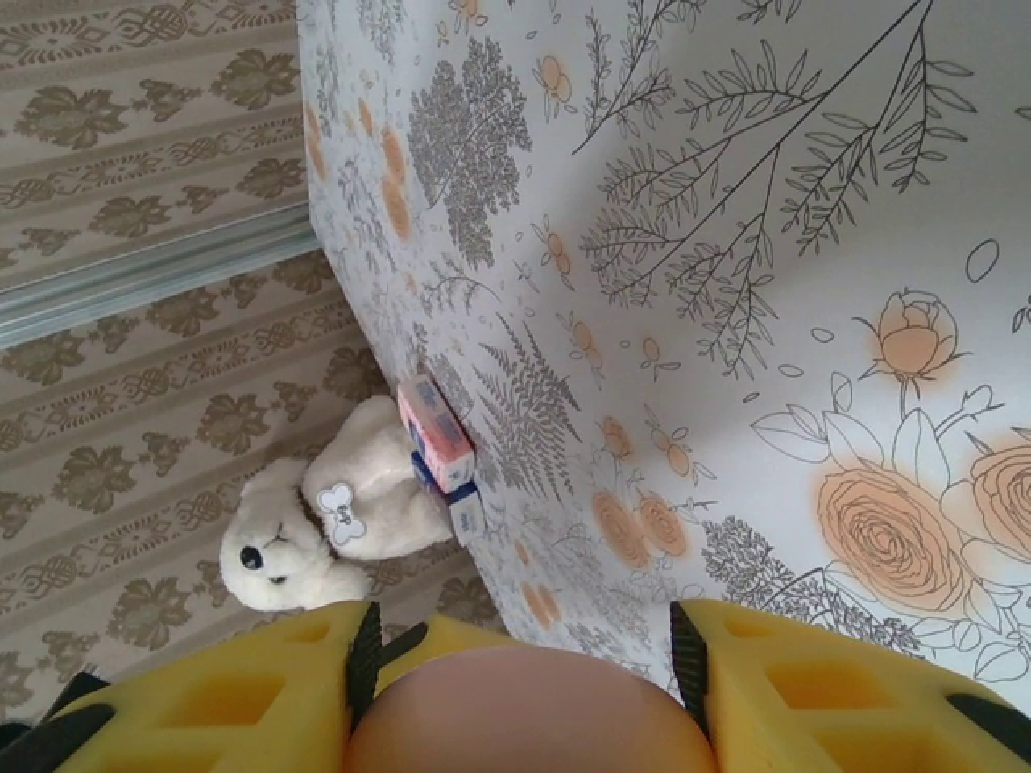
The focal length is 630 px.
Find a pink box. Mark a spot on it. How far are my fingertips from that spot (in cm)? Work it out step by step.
Where the fingertips would meet: pixel (528, 625), depth: about 9.3 cm
Pink box: pixel (445, 450), depth: about 44.3 cm
Forward = object depth - fingertip depth = 44.3 - 9.3 = 35.0 cm
Right of the fingertips: about -5.4 cm
Down from the fingertips: about 0.9 cm
Straight-line distance = sqrt(forward^2 + right^2 + down^2) = sqrt(35.0^2 + (-5.4)^2 + 0.9^2) = 35.4 cm
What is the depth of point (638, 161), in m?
0.180
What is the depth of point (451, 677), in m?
0.077
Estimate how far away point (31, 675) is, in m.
0.557
